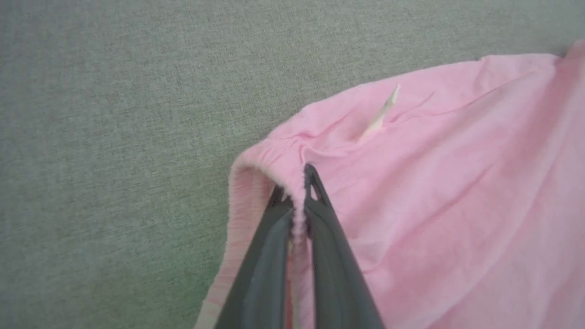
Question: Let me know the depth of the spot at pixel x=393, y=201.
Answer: It's about 122 millimetres away.

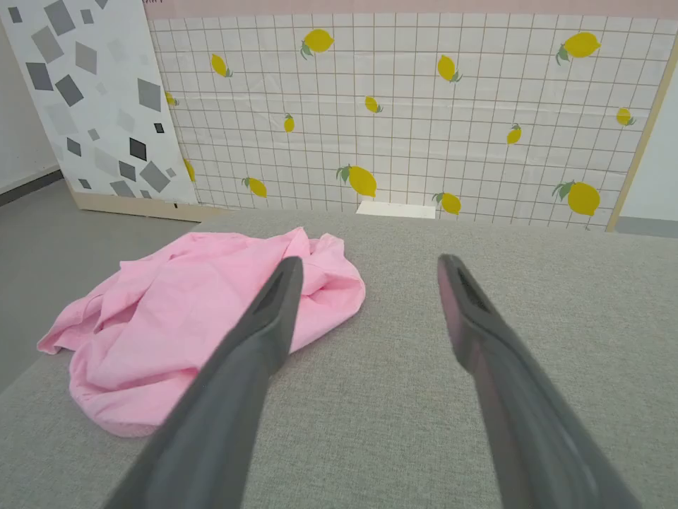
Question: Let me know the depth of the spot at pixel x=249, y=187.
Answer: It's about 1104 millimetres away.

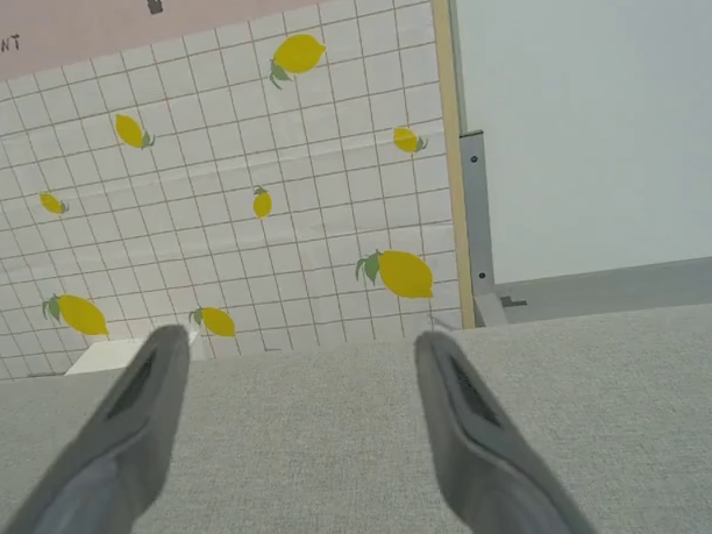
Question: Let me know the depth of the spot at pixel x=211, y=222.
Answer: It's about 912 millimetres away.

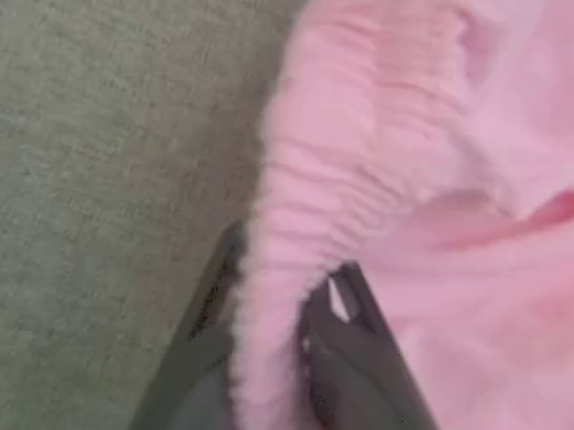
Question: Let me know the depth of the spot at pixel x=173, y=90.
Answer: It's about 143 millimetres away.

